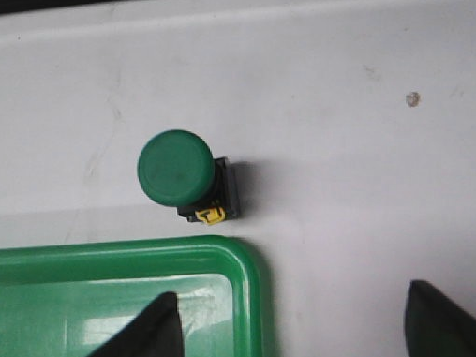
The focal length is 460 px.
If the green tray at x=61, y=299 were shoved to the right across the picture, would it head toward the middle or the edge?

The middle

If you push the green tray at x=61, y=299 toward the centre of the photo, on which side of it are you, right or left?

Left

